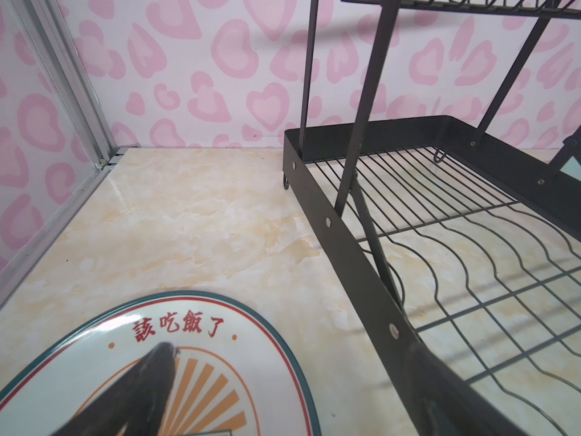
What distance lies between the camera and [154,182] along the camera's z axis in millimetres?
343

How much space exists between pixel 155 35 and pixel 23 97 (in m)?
0.18

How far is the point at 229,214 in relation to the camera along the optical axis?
0.995 ft

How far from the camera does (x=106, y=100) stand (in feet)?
1.30

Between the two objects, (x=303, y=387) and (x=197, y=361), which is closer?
(x=303, y=387)

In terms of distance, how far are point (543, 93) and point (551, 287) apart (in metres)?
0.41

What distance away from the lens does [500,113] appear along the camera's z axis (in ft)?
1.53

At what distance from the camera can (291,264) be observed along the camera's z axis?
25.3 centimetres

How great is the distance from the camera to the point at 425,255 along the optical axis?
26.6 centimetres

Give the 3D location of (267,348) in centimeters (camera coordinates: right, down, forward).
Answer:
(-1.7, 9.0, 17.9)

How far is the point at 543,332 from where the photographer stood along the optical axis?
211mm

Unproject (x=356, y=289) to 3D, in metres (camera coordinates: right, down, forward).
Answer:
(0.050, 0.051, 0.188)

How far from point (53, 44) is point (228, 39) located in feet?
0.76

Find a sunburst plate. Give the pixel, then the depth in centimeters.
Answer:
(193,339), 18.9 centimeters

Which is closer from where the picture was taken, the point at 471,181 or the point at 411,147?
the point at 471,181

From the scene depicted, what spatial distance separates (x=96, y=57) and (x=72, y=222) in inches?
9.61

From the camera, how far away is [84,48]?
351mm
